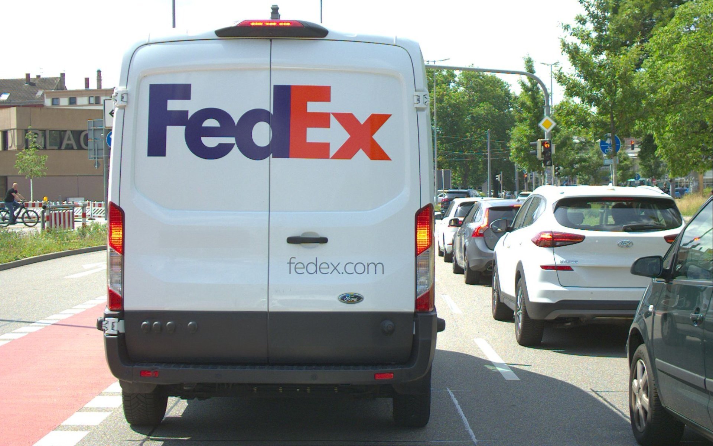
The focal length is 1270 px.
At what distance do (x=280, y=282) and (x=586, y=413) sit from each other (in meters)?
2.98

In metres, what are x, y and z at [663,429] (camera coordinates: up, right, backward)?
(-1.23, 1.82, -7.48)

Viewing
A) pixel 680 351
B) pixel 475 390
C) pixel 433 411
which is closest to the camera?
pixel 680 351

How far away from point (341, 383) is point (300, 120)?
4.94 feet

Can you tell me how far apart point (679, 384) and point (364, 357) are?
1.75 m

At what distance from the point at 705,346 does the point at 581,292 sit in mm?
5801

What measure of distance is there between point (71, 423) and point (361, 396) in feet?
6.56

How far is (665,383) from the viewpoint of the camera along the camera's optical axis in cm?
739

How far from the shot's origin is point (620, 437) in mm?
8172

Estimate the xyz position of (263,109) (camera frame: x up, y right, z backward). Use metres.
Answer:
(0.63, -0.52, -7.36)

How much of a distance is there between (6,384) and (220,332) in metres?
3.60

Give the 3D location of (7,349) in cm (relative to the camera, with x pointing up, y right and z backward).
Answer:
(-129, -343, -1258)

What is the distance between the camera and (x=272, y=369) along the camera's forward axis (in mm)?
7372

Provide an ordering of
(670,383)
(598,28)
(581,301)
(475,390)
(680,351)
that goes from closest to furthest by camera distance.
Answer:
(680,351), (670,383), (475,390), (581,301), (598,28)

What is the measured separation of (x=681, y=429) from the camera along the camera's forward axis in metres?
7.46

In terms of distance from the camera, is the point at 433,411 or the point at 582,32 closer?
the point at 433,411

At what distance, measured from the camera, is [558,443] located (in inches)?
312

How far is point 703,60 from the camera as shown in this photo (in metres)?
39.1

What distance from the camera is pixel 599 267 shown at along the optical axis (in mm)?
12274

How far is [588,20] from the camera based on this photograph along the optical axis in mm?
26802

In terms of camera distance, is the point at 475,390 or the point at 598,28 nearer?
the point at 475,390

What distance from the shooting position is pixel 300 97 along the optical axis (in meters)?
7.32
